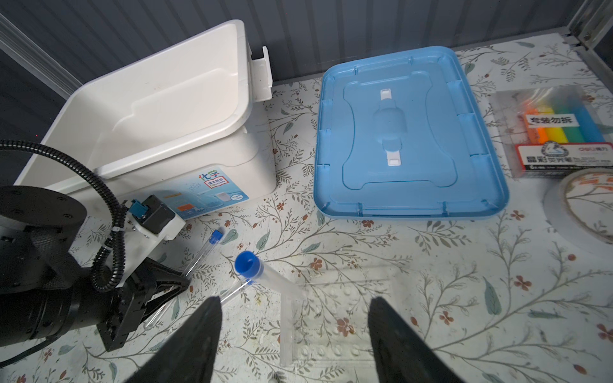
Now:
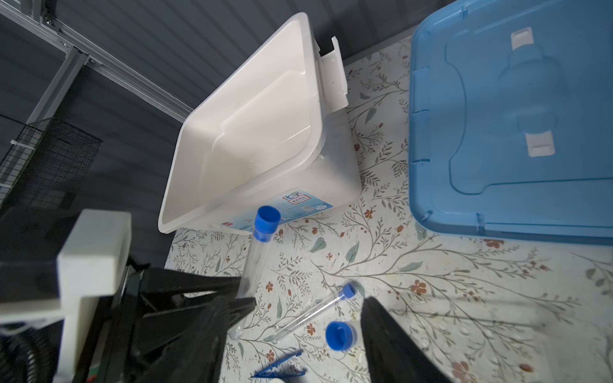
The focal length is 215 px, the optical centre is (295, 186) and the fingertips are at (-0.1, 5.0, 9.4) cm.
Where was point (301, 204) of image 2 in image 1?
[217, 188]
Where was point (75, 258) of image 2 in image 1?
out of view
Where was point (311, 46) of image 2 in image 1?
[244, 45]
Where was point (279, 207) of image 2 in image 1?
[192, 190]
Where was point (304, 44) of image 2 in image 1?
[238, 43]
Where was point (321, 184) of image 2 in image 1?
[241, 165]
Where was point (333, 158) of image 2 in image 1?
[255, 140]
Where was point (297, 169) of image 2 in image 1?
[220, 134]
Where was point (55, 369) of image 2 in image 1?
out of view
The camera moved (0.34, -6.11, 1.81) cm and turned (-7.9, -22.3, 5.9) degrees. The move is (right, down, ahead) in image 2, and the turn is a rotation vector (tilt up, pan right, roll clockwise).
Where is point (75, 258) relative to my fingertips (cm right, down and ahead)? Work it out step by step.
Same point in image 1: out of view, so can't triangulate
Estimated depth ≈ 9.1 cm
Right of the camera = (x - centre x) × depth / focal length = (75 - 295) × 9.1 / 215 = -9.3 cm
Down from the camera = (y - centre y) × depth / focal length = (258 - 186) × 9.1 / 215 = 3.0 cm
From the fingertips = (right, down, depth) - fingertips = (-9.3, 3.0, 9.1) - (-0.1, 5.0, 9.4) = (-9.2, -2.0, -0.3) cm
Would closing now pinch that exact spot? no
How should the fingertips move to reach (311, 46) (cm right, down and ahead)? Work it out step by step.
Same point in image 1: (244, 45)
Lens distortion: small
Without the rotation = (244, 45) rotated by (7.9, 22.3, -5.9) degrees = (311, 6)
Shift in y = 6 - 46 = -40 px
Pixels from centre = 6 - 186 = -180 px
Depth = (focal length × move down - pixels from centre × move ahead) / shift = (215 × (-6.11) - (-180) × 1.81) / (-40) = (-1313.65 - (-325.8)) / (-40) = -987.85 / (-40) = 24.7 cm
Right of the camera ≈ 1.9 cm
Down from the camera ≈ -15.1 cm
From the fingertips = (right, down, depth) - fingertips = (1.9, -15.1, 24.7) - (-0.1, 5.0, 9.4) = (2.0, -20.1, 15.3) cm
Would closing now pinch that exact spot? no
